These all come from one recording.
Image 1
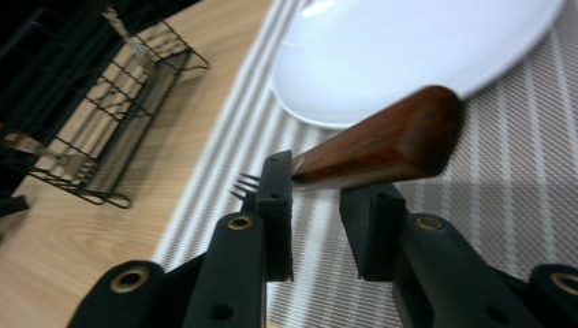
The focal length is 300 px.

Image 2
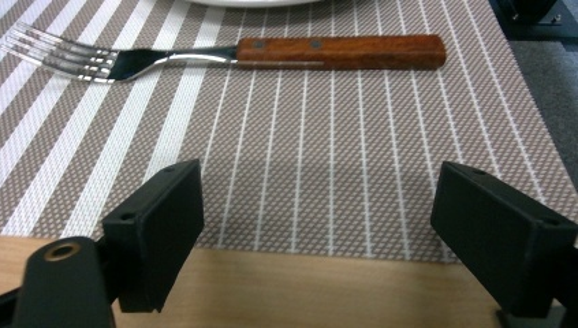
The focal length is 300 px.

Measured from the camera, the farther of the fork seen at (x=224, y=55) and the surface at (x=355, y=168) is the fork seen at (x=224, y=55).
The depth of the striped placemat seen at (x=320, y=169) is 11.7cm.
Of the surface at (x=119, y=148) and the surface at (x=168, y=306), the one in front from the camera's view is the surface at (x=168, y=306).
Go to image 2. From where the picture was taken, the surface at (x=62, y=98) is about 14.2cm away.
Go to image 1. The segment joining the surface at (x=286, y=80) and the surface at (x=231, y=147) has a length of 7.7cm.
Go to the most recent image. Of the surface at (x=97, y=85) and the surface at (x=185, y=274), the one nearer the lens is the surface at (x=185, y=274).
